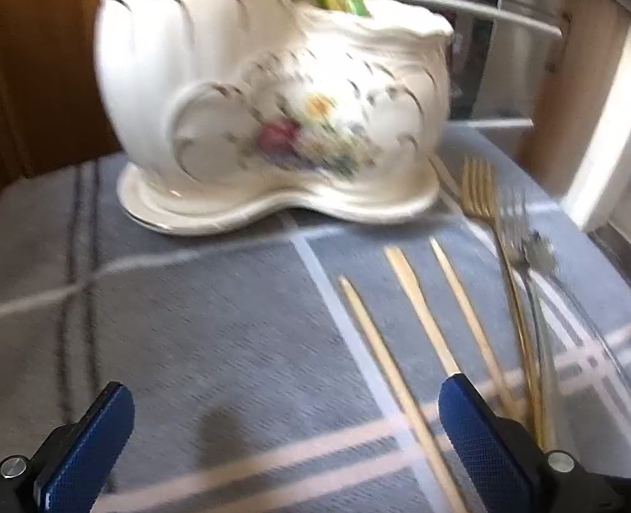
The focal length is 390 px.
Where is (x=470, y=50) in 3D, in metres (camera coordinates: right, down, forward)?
(0.266, -0.351, 0.556)

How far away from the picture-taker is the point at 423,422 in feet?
0.47

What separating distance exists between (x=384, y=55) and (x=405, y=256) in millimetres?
110

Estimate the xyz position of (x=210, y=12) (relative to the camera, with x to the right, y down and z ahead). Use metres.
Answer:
(-0.037, -0.091, 0.119)

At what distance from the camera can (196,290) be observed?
7.17 inches

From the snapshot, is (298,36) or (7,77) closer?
(298,36)

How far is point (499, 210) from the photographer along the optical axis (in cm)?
25.2

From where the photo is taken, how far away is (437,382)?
0.519 feet

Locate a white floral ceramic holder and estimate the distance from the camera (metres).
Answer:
(276, 87), 0.150 metres

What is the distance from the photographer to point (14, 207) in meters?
0.22

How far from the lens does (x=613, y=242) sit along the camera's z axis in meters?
1.13

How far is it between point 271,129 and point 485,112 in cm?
66.2

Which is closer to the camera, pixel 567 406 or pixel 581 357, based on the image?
pixel 567 406

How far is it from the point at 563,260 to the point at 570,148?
0.96 m

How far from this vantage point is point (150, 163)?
16.6 centimetres

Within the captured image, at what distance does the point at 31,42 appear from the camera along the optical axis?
0.28 meters

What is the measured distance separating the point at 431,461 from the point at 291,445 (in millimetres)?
56

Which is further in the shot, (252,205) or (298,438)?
(252,205)

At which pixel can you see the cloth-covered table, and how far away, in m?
(175, 338), 0.162 m
